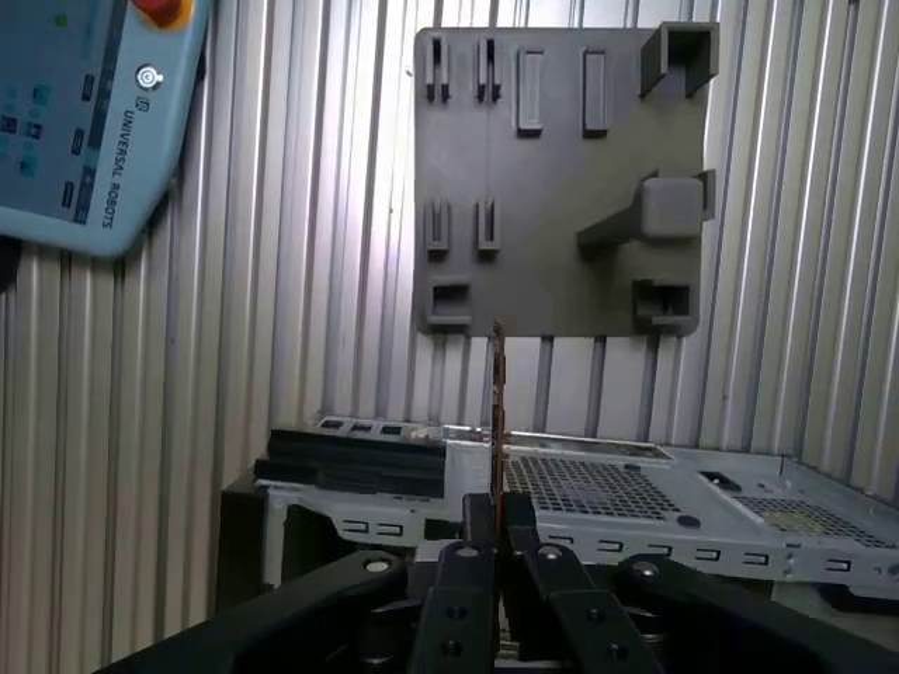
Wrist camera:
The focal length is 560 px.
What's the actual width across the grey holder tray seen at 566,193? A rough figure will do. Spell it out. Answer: twenty centimetres
